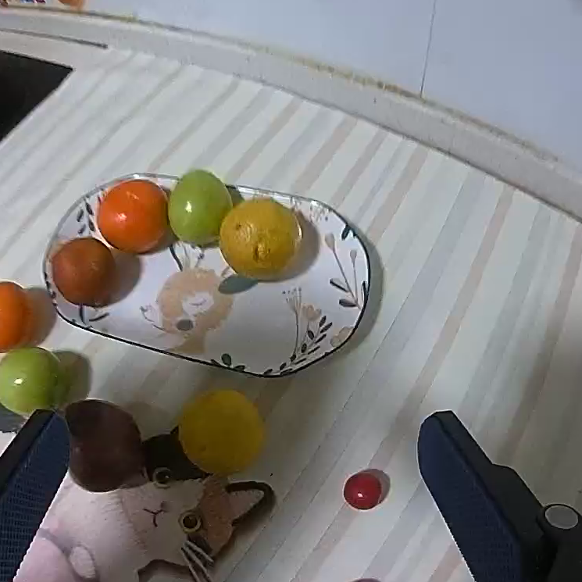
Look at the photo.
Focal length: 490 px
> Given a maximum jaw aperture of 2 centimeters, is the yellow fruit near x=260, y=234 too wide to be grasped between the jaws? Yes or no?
yes
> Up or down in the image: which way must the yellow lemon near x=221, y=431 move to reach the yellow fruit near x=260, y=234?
up
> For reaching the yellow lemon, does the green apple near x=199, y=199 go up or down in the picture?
down
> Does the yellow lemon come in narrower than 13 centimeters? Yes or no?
yes
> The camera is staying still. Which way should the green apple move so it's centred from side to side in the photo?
right
